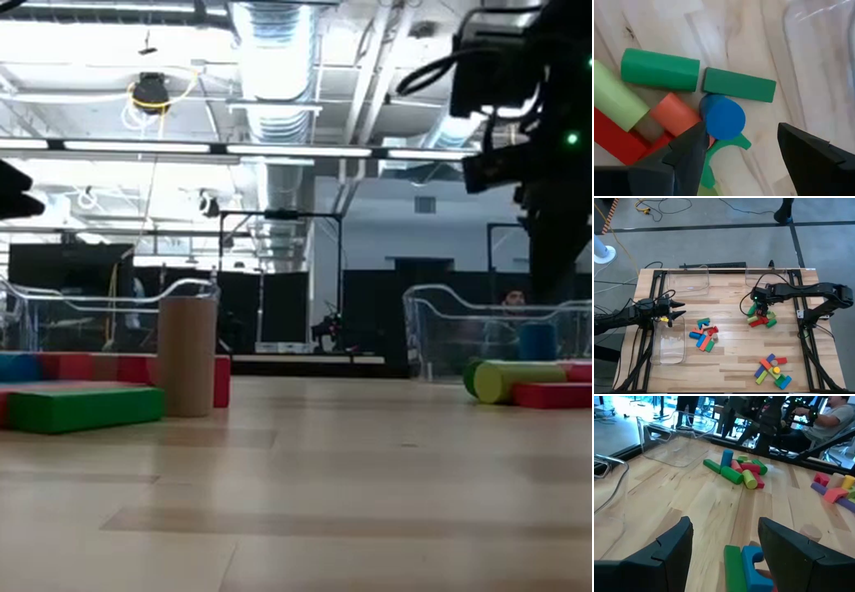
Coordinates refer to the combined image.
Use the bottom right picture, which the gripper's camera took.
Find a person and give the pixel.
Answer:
[827,415]

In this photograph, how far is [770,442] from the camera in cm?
71.7

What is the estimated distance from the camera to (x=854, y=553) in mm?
353

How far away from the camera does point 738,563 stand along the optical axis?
0.829 ft

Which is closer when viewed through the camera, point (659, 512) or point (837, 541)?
point (659, 512)

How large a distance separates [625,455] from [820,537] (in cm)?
48.6

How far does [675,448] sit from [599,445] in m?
2.61

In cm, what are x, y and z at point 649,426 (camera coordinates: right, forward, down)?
(-20.2, 45.8, -18.2)

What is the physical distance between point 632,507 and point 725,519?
18.0cm

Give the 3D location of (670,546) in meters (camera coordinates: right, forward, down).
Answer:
(-0.021, 0.067, 0.020)

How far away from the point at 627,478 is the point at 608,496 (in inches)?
2.75

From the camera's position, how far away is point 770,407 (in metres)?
0.61

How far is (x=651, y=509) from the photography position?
12.90 inches

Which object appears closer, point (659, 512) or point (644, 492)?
point (659, 512)

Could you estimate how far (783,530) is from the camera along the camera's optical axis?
87 millimetres

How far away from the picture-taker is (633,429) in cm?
329.8

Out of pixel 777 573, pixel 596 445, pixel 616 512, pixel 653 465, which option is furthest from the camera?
pixel 596 445

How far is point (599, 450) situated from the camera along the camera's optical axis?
2295 millimetres
